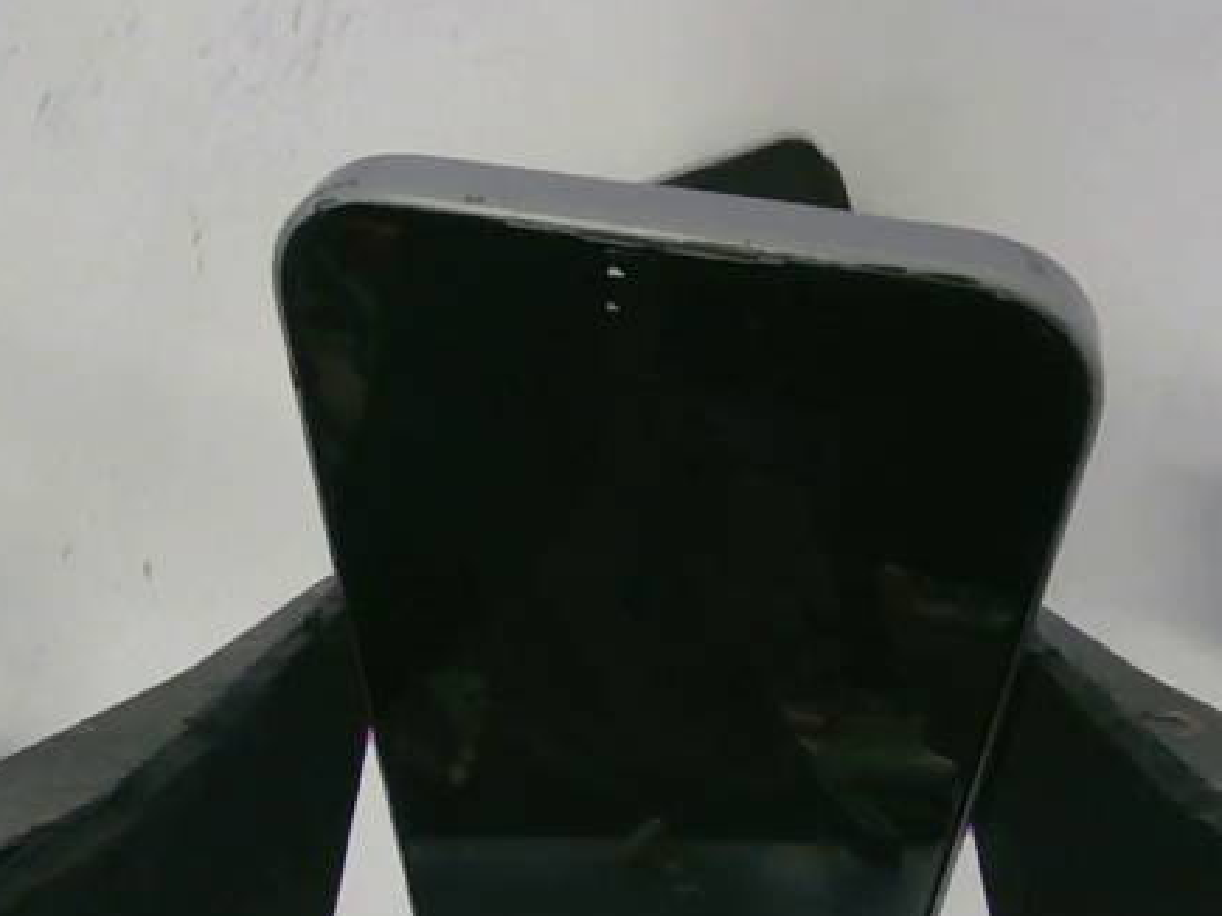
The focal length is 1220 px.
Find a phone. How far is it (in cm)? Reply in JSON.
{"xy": [703, 414], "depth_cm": 10.5}
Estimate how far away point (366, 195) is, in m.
0.098
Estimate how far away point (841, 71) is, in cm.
38.7
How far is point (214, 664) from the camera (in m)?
0.113
